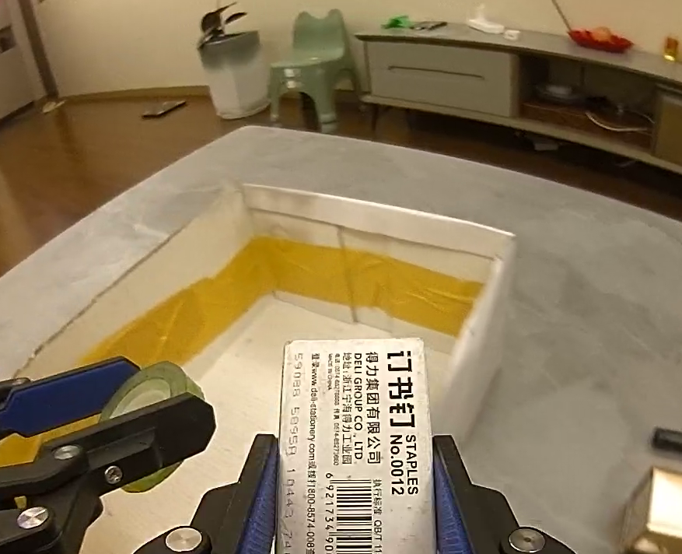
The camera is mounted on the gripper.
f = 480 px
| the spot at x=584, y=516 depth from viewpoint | 9.7 in. |
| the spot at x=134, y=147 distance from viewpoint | 98.3 in. |
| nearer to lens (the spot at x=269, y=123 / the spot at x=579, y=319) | The spot at x=579, y=319. |
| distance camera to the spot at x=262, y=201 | 15.1 in. |
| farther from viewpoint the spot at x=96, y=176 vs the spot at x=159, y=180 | The spot at x=96, y=176. |
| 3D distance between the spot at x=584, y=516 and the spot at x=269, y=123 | 91.1 in. |
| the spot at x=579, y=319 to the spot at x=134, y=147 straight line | 104.3 in. |
